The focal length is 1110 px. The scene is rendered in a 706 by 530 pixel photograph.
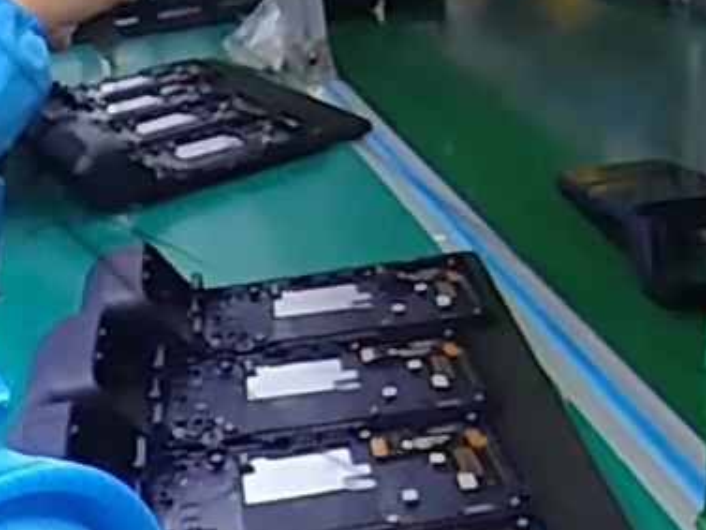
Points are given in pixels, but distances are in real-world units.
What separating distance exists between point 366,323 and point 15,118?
348 millimetres

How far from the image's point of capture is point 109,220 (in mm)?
866

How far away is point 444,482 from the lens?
1.580ft

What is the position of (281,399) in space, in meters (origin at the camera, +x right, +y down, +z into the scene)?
(-0.036, 0.068, 0.556)

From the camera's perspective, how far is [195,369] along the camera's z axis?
1.917 ft

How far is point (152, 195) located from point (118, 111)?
0.21 metres

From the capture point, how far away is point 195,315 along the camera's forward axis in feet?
2.07

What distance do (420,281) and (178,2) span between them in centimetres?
89.4

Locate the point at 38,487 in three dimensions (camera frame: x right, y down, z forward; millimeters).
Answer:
(-78, 55, 273)

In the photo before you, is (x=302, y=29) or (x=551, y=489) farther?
(x=302, y=29)

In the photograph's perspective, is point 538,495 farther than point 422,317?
No

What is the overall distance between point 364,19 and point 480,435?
3.524 feet

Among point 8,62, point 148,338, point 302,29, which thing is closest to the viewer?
point 148,338

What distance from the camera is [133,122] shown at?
1.01 metres

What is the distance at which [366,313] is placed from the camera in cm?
62.8

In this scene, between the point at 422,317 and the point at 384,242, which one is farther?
the point at 384,242

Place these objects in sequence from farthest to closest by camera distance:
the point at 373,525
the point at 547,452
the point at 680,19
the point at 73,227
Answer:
1. the point at 680,19
2. the point at 73,227
3. the point at 547,452
4. the point at 373,525

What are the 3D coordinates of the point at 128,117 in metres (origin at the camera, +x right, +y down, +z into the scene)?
(-0.210, -0.138, 1.029)

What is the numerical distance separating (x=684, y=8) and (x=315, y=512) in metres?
0.96

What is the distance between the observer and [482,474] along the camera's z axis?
19.11 inches

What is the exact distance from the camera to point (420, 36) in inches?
59.88

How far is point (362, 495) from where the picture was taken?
48.0 centimetres

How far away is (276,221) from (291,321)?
0.22m
